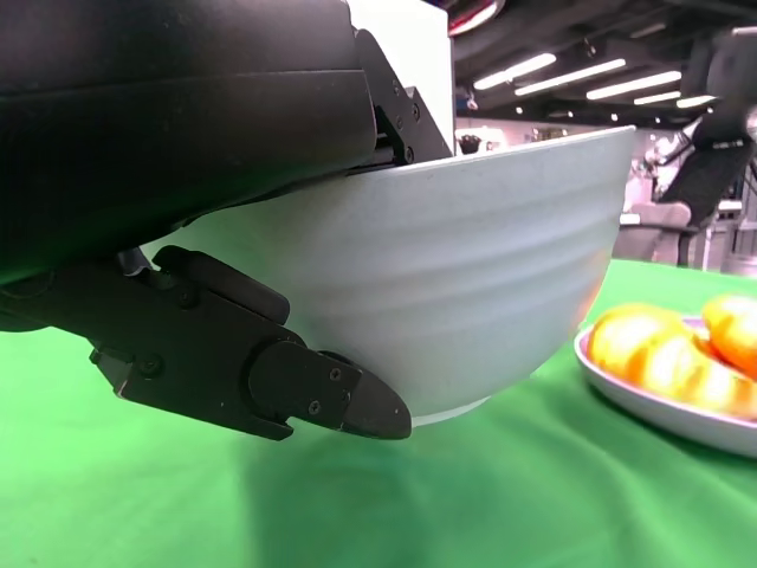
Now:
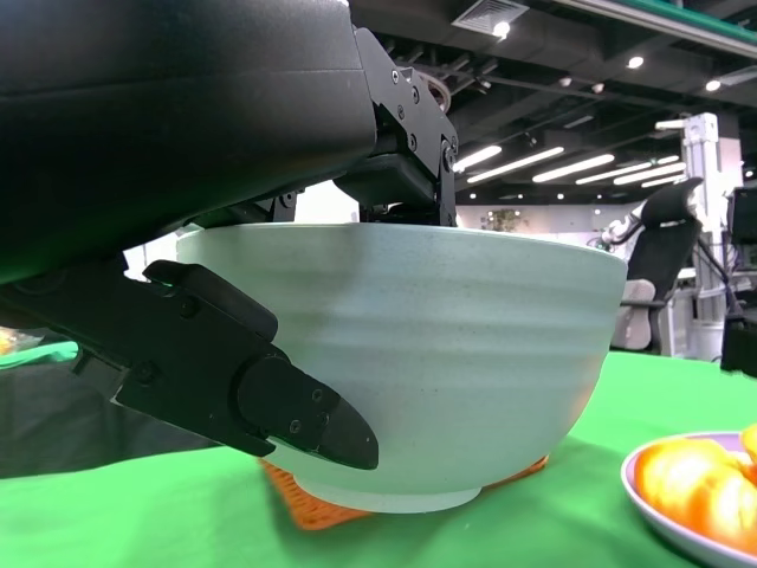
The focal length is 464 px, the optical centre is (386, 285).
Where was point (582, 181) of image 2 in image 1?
[641, 101]
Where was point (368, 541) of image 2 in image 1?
hidden
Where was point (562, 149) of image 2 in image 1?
[624, 62]
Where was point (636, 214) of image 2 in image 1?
[688, 134]
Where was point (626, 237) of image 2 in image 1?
[672, 157]
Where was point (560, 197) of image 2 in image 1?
[614, 117]
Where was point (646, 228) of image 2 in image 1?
[696, 150]
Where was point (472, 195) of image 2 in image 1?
[518, 110]
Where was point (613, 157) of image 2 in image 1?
[680, 75]
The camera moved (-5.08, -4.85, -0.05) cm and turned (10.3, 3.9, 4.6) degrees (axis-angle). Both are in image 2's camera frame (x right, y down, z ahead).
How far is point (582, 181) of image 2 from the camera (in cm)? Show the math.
Match in image 1: (641, 101)
Lens distortion: small
Without the rotation = (641, 101) rotated by (-10.3, -3.9, -4.6) degrees = (578, 180)
Parallax in x = 578 − 582 = -4 px, too small to triangulate
Estimated depth ≈ 637.2 cm
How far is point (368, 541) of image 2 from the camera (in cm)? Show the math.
Match in image 1: hidden, so can't triangulate
Estimated depth ≈ 31.9 cm
